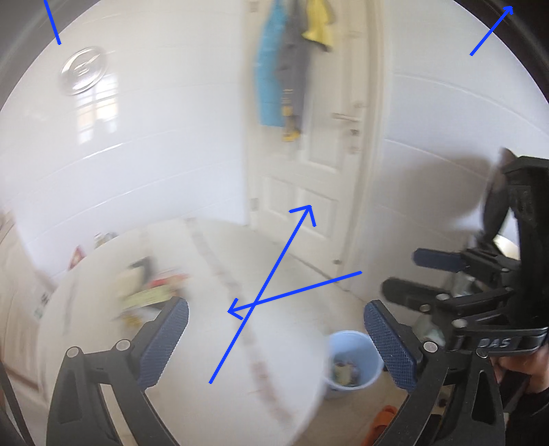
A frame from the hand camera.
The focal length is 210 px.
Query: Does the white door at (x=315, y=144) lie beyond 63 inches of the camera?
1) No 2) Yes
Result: 1
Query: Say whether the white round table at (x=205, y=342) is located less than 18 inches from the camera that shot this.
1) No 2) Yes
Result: 2
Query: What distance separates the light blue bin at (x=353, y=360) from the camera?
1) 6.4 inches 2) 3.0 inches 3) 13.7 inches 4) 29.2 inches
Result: 4
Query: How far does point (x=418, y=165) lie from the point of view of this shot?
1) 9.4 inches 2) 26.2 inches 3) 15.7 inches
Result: 2
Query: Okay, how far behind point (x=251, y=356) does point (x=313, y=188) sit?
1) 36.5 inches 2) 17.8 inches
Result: 1
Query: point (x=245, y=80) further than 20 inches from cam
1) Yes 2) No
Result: 1
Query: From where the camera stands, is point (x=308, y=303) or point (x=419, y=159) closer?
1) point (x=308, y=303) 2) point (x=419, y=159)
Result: 1
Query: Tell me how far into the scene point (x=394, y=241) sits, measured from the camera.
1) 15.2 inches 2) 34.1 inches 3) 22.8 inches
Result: 2
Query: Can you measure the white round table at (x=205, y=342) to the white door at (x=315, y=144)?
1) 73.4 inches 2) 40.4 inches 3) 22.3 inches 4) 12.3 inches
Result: 2
